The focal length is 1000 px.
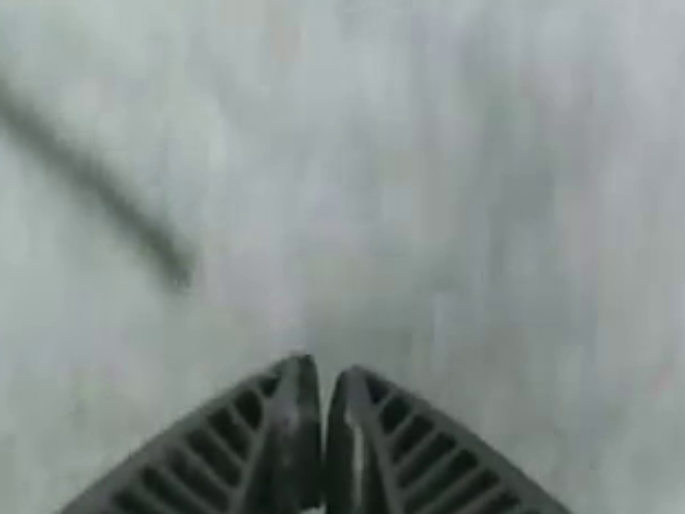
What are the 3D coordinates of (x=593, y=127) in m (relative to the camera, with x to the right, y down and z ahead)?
(0.047, -0.025, 0.186)

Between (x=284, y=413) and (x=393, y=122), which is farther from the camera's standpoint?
(x=393, y=122)

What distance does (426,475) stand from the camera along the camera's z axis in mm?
109

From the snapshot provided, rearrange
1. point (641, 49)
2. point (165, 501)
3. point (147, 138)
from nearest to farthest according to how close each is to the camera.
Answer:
point (165, 501), point (147, 138), point (641, 49)

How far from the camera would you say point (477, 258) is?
0.174 m

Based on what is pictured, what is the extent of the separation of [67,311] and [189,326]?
0.061ft

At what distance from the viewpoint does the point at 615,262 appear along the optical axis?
180mm

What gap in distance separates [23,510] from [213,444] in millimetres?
49

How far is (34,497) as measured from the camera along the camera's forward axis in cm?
15.0

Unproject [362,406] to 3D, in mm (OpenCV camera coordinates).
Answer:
(2, 18, 123)

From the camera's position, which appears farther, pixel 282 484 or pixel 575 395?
pixel 575 395

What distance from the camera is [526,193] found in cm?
18.0

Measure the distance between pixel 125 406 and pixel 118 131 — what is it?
4.5 centimetres

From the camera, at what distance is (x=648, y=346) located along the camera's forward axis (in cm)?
17.7

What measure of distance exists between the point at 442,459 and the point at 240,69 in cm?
8.8

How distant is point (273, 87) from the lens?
174 mm

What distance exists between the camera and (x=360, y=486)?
0.392 ft

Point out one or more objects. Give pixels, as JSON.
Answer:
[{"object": "black cord", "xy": [60, 147]}]
